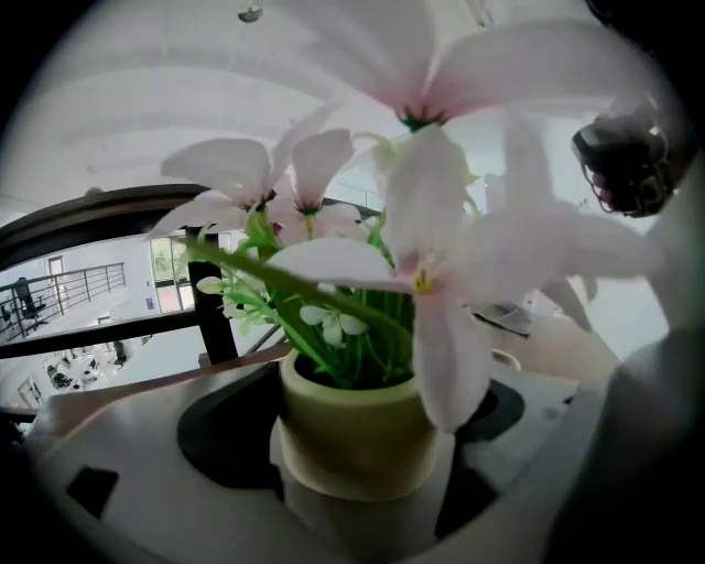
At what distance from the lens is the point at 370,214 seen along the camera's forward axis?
47.8cm
